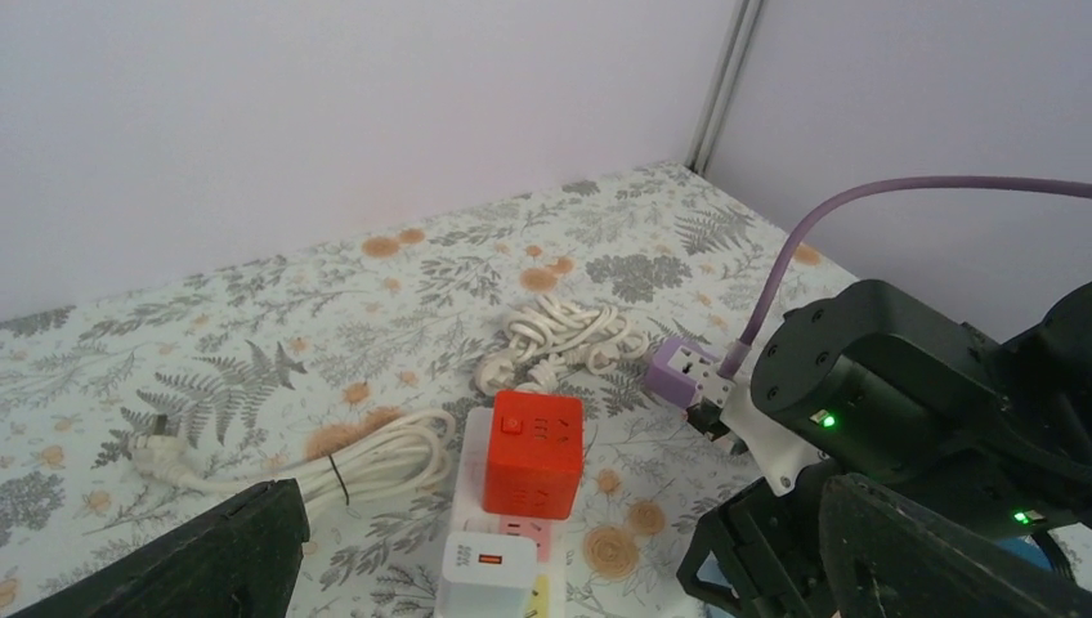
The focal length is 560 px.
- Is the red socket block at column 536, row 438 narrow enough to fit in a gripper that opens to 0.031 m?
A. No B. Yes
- A.
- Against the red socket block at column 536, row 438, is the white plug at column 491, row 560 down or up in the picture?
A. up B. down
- B.
